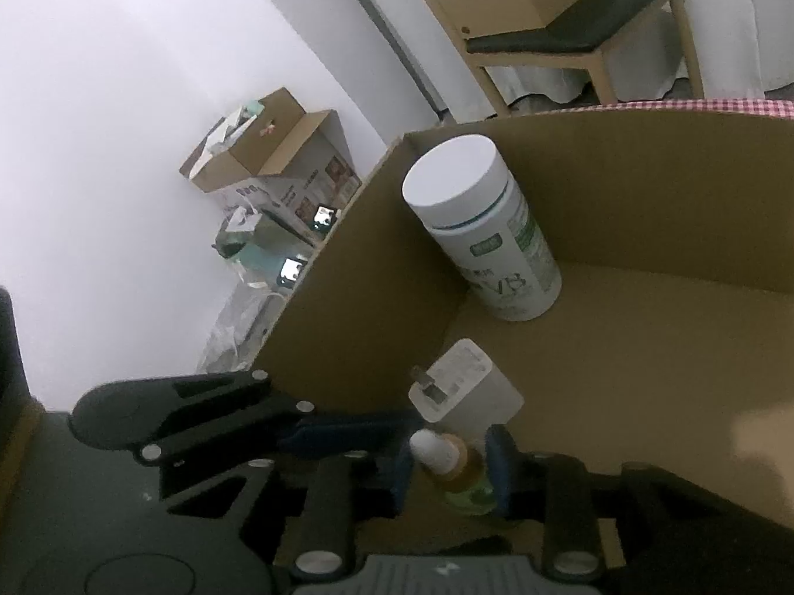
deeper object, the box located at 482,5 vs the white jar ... box
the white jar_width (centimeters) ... 5
